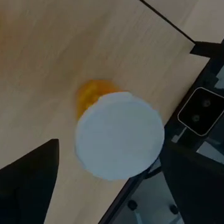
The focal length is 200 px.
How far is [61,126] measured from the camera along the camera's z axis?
168 millimetres

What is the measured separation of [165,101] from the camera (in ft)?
0.77

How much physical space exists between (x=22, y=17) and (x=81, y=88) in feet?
0.21

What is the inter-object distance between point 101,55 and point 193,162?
0.346 ft

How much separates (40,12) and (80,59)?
0.04 meters

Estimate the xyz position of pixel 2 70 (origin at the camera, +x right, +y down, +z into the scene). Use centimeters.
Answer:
(-7.8, -2.9, 13.7)

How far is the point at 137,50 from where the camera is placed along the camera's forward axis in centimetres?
16.3

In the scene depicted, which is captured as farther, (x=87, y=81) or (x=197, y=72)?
(x=197, y=72)

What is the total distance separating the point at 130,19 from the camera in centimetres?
15.1

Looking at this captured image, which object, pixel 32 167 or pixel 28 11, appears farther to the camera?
pixel 28 11

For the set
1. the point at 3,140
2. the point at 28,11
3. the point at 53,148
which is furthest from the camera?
the point at 3,140

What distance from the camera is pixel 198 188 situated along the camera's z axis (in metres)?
0.08

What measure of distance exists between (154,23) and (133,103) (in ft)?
0.31

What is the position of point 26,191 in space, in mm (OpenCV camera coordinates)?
(-27, 25, 61)

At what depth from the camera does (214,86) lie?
0.753 feet

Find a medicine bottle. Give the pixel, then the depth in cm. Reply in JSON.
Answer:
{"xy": [119, 144], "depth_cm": 9.6}

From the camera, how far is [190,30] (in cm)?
21.0

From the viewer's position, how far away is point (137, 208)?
29.3 centimetres
